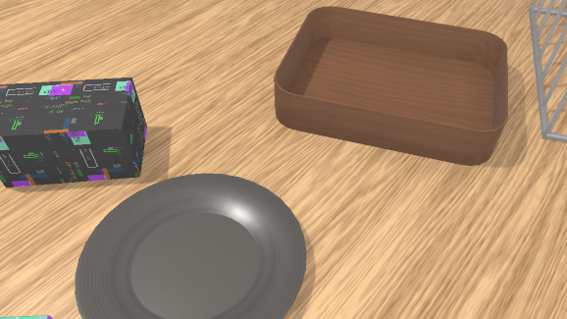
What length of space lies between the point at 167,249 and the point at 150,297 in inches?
1.86

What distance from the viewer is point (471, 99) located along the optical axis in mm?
566

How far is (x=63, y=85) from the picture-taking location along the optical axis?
48.4 centimetres

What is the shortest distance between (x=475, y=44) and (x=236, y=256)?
0.417 m

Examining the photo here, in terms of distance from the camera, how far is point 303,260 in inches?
15.65

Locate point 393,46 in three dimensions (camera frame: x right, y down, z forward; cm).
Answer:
(15.1, -15.4, 64.2)

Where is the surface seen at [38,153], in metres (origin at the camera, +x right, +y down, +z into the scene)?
(-0.226, -0.005, 0.453)

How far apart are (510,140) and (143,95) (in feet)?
1.419

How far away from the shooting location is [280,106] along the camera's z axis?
526mm

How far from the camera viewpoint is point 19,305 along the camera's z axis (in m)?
0.391

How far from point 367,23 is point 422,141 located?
219mm

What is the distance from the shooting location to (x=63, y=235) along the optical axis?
17.32 inches

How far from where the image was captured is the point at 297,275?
38.8 centimetres

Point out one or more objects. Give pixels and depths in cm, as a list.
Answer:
- tray (395, 82): 59.0 cm
- box (63, 132): 43.8 cm
- plate (190, 271): 40.5 cm

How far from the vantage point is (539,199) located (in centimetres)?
45.8
